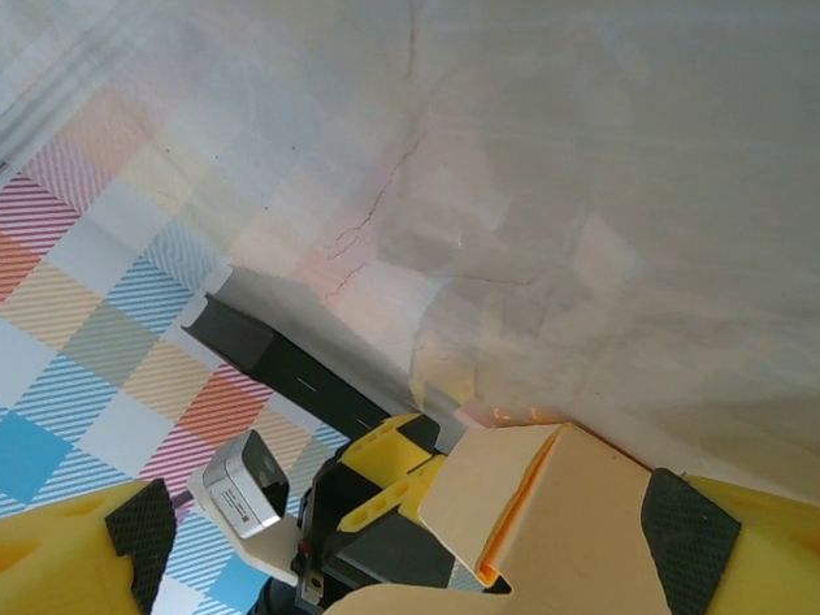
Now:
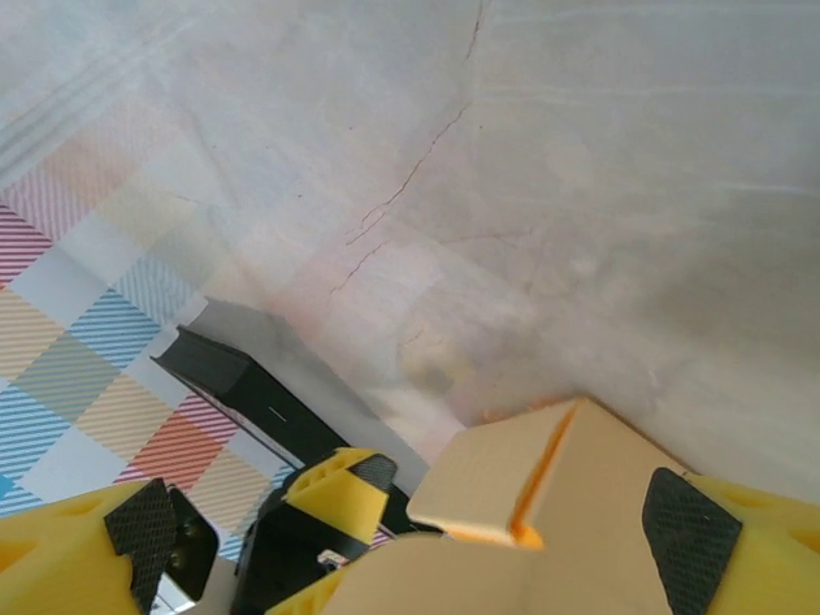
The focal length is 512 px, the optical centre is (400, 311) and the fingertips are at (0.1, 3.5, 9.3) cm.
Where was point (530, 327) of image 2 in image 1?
[539, 365]
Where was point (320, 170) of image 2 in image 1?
[277, 186]
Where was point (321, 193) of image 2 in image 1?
[286, 208]
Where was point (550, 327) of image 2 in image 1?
[552, 366]
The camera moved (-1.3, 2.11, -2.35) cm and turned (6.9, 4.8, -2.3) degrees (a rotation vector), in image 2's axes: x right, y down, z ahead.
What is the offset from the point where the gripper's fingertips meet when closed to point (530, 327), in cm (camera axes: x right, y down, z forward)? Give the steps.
In image 1: (539, 365)
Lens distortion: small
With the camera's turn undone = (539, 365) rotated by (-6.9, -4.8, 2.3) degrees = (493, 432)
Parallax in y = 432 − 327 = 105 px
Pixels from centre = 432 − 311 = 121 px
Depth = (focal length × move down − pixels from centre × move ahead) ÷ parallax = (512 × 2.11 − 121 × (-2.35)) ÷ 105 = (1080.32 − (-284.35)) ÷ 105 = 1364.67 ÷ 105 = 13.0 cm
Right of the camera = (x − centre x) × depth ÷ focal length = (530 − 400) × 13.0 ÷ 512 = 3.3 cm
Down from the camera = (y − centre y) × depth ÷ focal length = (327 − 311) × 13.0 ÷ 512 = 0.4 cm
From the fingertips = (right, down, depth) − fingertips = (3.3, 0.4, 13.0) − (0.1, 3.5, 9.3) = (3.2, -3.1, 3.7) cm
Between the fingers? no
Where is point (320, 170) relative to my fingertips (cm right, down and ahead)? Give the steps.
In image 1: (277, 186)
Lens distortion: small
With the camera's turn undone = (277, 186) rotated by (-6.9, -4.8, 2.3) degrees = (238, 242)
Parallax in x = 238 − 320 = -82 px
Pixels from centre = 238 − 400 = -162 px
Depth = (focal length × move right − pixels from centre × move ahead) ÷ parallax = (512 × (-1.3) − (-162) × (-2.35)) ÷ (-82) = (-665.6 − 380.7) ÷ (-82) = -1046.3 ÷ (-82) = 12.8 cm
Right of the camera = (x − centre x) × depth ÷ focal length = (320 − 400) × 12.8 ÷ 512 = -2.0 cm
Down from the camera = (y − centre y) × depth ÷ focal length = (170 − 311) × 12.8 ÷ 512 = -3.5 cm
From the fingertips = (right, down, depth) − fingertips = (-2.0, -3.5, 12.8) − (0.1, 3.5, 9.3) = (-2.1, -7.0, 3.5) cm
Between the fingers? no
